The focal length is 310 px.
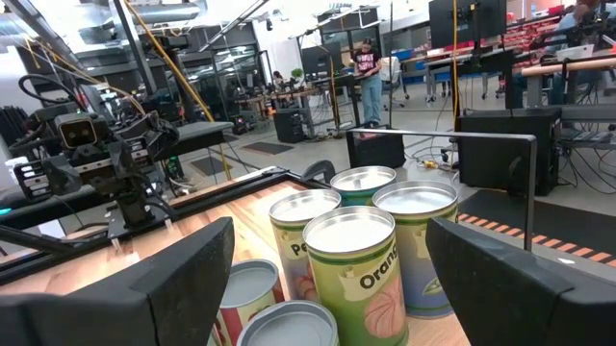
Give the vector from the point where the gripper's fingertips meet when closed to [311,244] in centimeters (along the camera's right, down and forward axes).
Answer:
(-0.6, 3.1, 11.5)

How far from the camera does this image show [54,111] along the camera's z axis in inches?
20.20

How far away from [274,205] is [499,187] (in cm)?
257.4

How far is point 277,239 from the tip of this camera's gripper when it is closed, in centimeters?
18.6

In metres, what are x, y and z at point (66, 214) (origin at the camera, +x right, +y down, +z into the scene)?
(-0.704, 0.115, 0.911)

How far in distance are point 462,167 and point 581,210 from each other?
0.853m

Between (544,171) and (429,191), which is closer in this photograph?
(429,191)

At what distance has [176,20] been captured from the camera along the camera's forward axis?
5.104m

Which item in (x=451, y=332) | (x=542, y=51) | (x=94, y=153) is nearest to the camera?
(x=451, y=332)

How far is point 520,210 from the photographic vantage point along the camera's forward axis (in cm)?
207.7

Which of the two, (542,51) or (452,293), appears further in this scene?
(542,51)

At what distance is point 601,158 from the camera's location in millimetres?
2444

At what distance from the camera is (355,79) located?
15.846 feet

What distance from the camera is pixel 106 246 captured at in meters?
0.653

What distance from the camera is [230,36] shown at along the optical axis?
535.0 cm

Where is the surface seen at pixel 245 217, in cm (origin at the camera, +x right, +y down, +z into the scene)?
(-12.6, 8.9, 66.3)

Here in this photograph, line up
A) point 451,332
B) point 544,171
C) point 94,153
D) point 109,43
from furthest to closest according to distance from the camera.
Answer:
point 109,43, point 544,171, point 94,153, point 451,332

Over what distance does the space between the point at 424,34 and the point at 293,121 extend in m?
2.644

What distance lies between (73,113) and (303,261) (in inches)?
18.83

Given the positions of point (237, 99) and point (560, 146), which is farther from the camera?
point (237, 99)

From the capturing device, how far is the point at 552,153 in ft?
6.989

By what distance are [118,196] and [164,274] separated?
2.268 feet

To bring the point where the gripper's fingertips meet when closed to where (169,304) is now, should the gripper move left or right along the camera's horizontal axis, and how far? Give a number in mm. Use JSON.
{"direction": "left", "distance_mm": 39}

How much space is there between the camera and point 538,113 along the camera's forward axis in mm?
2092

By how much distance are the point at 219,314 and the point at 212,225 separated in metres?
0.177

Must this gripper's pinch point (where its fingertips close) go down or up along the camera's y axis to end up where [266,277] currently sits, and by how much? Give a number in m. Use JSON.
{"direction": "down", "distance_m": 0.071}

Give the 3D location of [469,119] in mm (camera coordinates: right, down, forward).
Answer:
(1269, -436, 2391)
